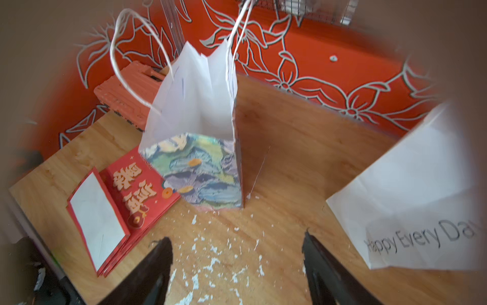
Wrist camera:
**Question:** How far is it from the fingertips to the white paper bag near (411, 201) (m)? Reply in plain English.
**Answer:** Distance from the claw tips to the white paper bag near (411, 201) is estimated at 0.288 m.

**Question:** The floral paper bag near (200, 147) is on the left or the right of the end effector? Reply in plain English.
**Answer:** The floral paper bag near (200, 147) is positioned to the gripper's left.

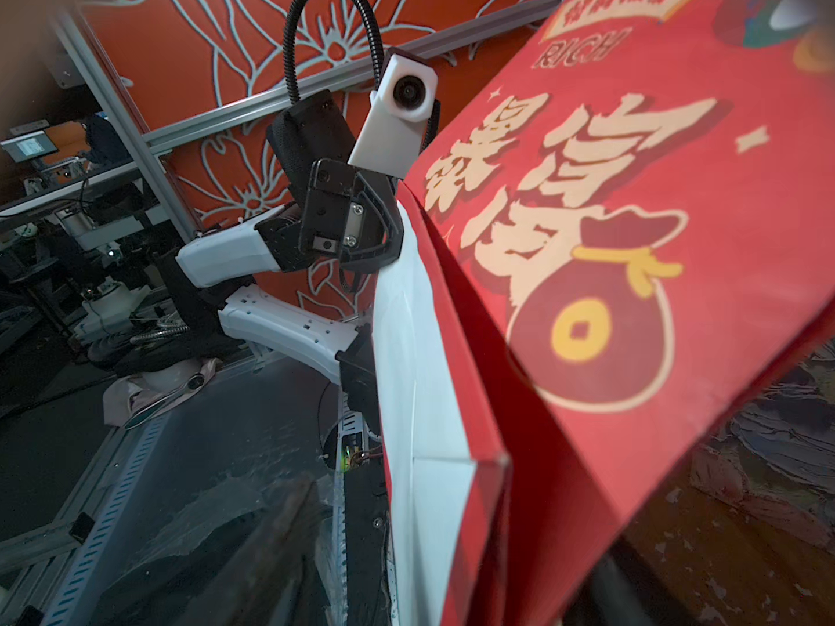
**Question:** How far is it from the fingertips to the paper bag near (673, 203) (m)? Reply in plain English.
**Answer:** Distance from the claw tips to the paper bag near (673, 203) is estimated at 0.079 m.

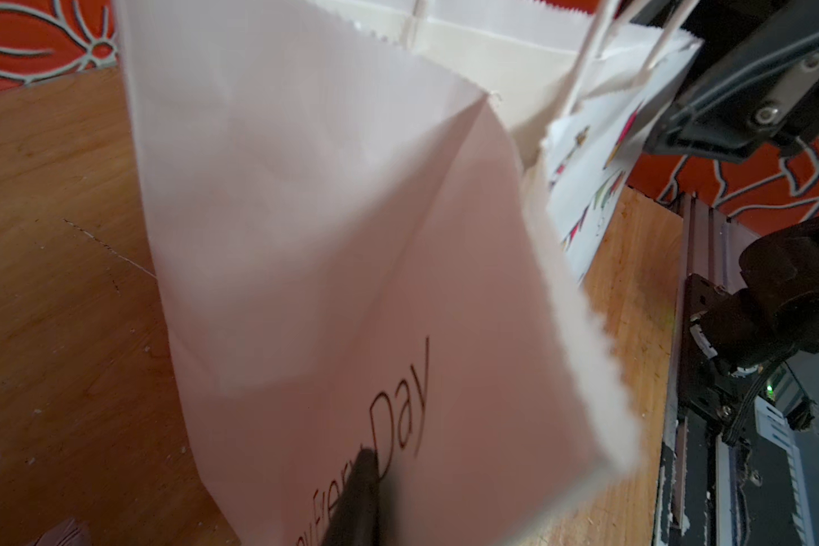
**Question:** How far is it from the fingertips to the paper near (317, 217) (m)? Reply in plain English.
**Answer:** Distance from the claw tips to the paper near (317, 217) is estimated at 0.061 m.

